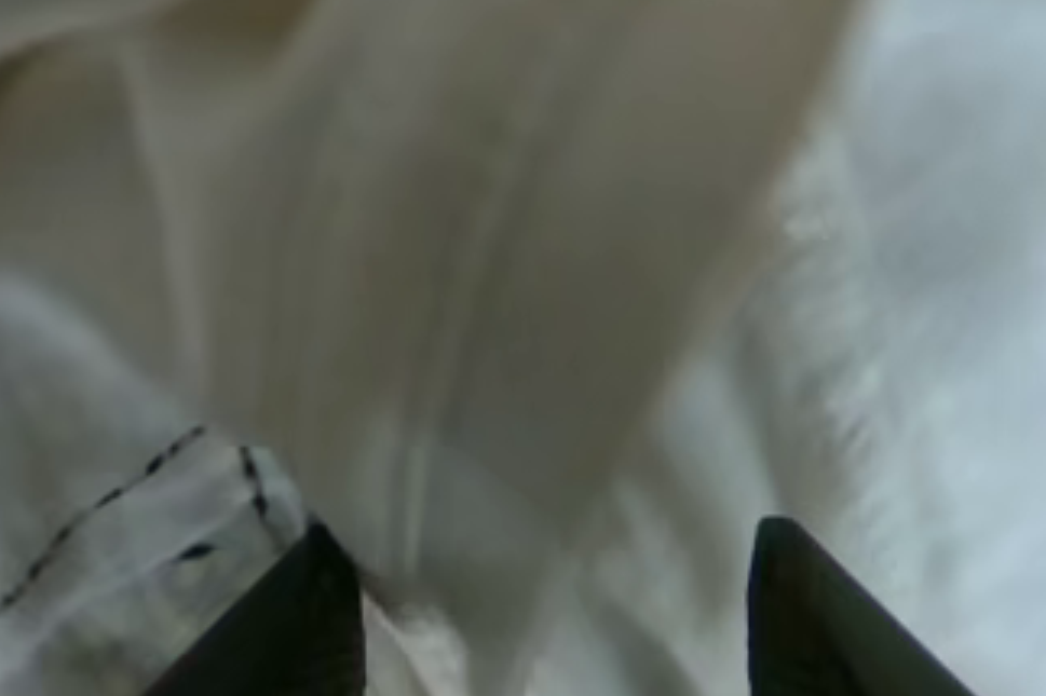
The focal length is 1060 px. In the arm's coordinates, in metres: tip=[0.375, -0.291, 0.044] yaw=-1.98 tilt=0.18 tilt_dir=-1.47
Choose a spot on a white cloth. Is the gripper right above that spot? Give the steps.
White cloth: pixel (529, 169)
Where the gripper would land: (499, 320)
Offset right in the picture ≈ 0.002 m
Offset up in the picture ≈ 0.027 m
Picture right, in the arm's axes = (cos(yaw), sin(yaw)) = (cos(-1.98), sin(-1.98)) = (-0.398, -0.917)
Picture up, in the arm's axes = (-sin(yaw), cos(yaw)) = (0.917, -0.398)
Move = offset right · picture right + offset up · picture up = 0.002 · (-0.398, -0.917) + 0.027 · (0.917, -0.398) = (0.024, -0.013) m
Goal = tip + move = (0.375, -0.291) + (0.024, -0.013) = (0.399, -0.304) m
Distance to move = √(0.024² + (-0.013)²) = 0.027 m
Lined up (within 0.02 m)? 0.027 ≥ 0.02, so no
